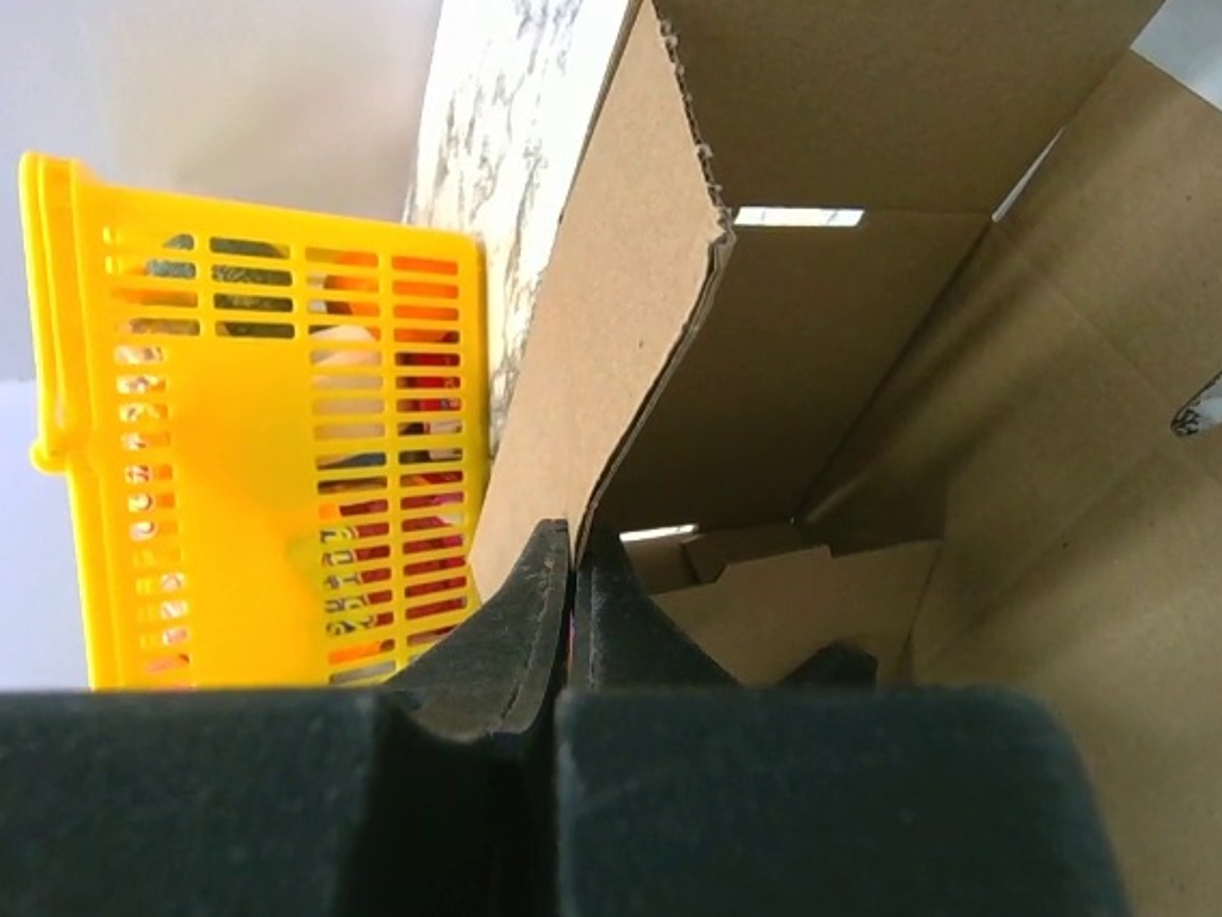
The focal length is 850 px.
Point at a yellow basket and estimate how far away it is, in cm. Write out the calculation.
Pixel: (263, 375)
Opposite edges: (40, 422), (485, 410)
Apparent size = √((485 − 40)² + (422 − 410)²) = 445 px
True size ≈ 24.2 cm
Depth = focal length × true size / apparent size = 850 × 24.2 / 445 = 46.2 cm
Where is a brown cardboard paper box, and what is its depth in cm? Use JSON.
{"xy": [939, 390], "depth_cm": 20.5}
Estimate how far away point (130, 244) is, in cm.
43.8
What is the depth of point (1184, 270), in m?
0.148
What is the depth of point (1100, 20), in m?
0.143
